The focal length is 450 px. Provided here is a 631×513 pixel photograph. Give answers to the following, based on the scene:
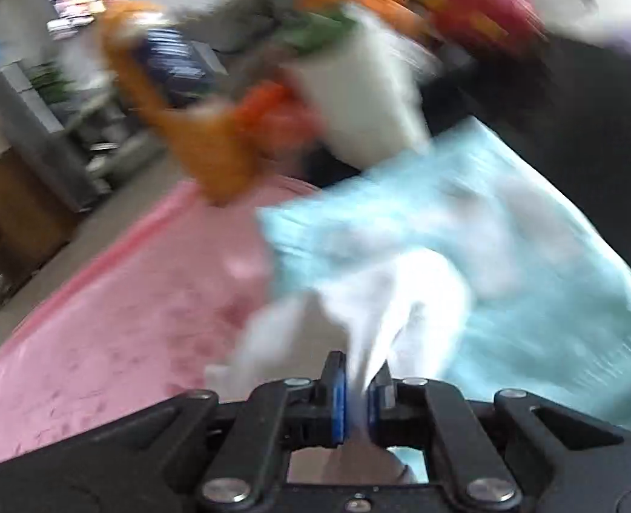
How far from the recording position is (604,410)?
136 millimetres

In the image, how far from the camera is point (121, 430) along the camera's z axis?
7.4cm

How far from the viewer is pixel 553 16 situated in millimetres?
1212

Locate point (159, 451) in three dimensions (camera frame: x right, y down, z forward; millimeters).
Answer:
(-26, 32, 67)

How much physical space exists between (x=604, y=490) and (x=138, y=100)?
1.538ft

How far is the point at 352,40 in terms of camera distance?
11.85 inches

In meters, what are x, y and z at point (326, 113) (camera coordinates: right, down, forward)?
(0.007, -0.114, 0.352)

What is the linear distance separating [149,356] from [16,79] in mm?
2226

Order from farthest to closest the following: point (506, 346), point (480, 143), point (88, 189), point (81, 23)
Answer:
point (88, 189)
point (81, 23)
point (480, 143)
point (506, 346)

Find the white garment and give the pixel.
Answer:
(387, 301)

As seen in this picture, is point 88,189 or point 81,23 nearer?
point 81,23

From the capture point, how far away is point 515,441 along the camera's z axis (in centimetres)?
7.2

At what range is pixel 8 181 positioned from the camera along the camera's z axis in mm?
1905

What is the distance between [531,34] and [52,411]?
66.5cm

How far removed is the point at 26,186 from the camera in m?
1.979

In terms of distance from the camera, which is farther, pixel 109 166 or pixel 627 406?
pixel 109 166

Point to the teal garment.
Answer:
(521, 259)

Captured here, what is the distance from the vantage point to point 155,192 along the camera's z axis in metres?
1.939

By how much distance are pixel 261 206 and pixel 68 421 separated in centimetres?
30.9
